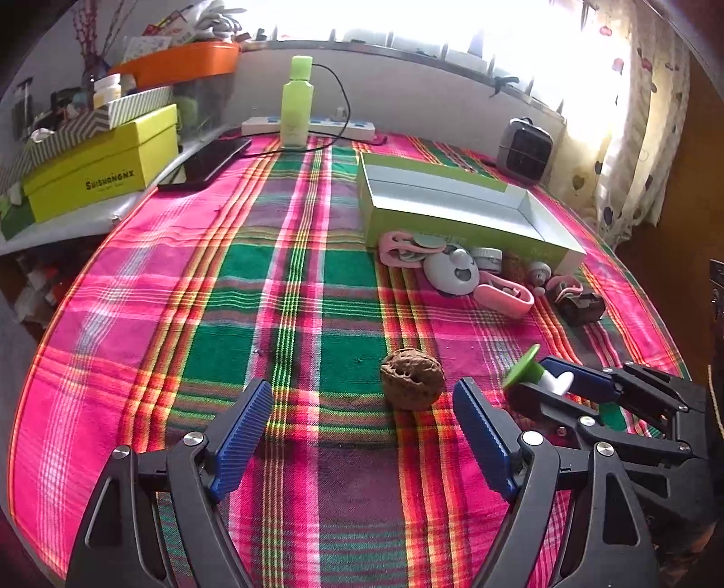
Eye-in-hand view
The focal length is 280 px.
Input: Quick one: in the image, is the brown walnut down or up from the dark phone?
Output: down
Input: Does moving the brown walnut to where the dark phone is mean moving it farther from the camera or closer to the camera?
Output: farther
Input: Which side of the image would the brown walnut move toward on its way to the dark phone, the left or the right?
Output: left
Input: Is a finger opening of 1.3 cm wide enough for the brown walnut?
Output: nope
